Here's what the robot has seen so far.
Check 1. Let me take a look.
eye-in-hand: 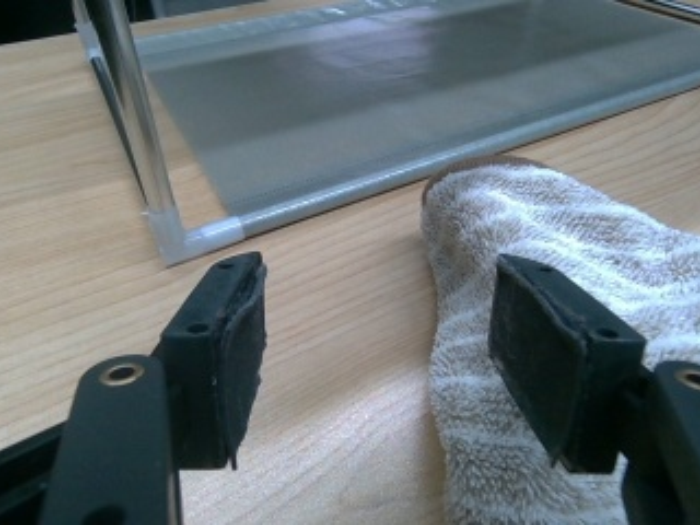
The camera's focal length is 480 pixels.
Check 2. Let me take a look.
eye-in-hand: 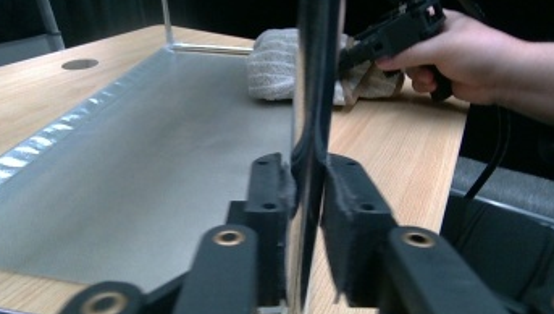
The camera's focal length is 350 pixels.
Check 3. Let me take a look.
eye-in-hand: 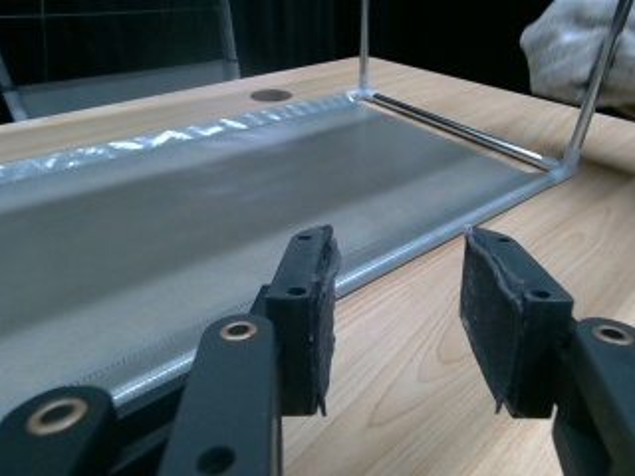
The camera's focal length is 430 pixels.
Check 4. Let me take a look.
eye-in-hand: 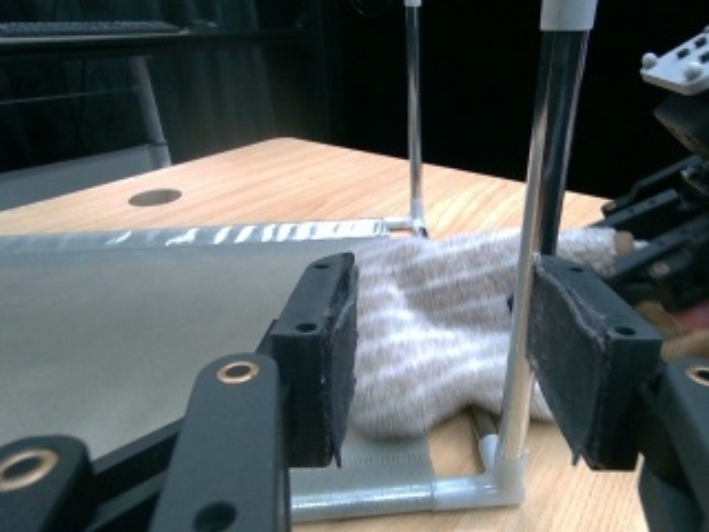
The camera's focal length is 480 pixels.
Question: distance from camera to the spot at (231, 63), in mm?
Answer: 2129

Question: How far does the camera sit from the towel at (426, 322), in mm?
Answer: 223

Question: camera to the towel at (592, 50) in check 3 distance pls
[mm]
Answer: 288

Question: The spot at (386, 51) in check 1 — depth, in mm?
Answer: 375

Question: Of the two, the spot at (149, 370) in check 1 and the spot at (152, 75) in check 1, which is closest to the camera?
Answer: spot at (149, 370) in check 1

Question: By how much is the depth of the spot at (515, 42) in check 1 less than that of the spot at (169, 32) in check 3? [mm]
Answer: 1338

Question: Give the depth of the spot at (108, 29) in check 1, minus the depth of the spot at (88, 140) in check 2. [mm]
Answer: -194

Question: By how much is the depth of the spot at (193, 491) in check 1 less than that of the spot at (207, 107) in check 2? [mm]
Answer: 270

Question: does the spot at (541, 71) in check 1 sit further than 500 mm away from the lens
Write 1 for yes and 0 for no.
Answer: 0

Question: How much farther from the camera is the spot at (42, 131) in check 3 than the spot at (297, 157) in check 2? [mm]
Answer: 333

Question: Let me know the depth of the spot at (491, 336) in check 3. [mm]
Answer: 84

